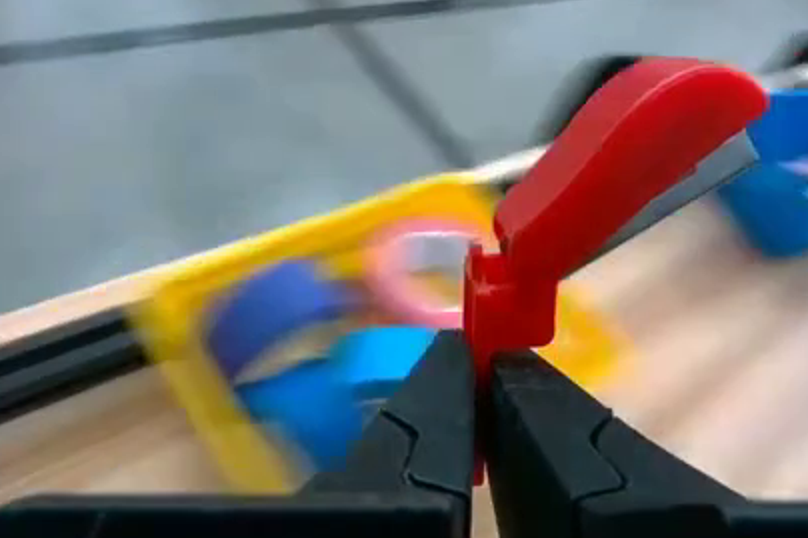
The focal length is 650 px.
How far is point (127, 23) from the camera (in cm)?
173.6
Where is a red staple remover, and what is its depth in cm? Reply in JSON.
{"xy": [621, 149], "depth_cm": 8.0}
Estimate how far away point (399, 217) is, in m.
0.279
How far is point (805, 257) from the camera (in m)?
0.450
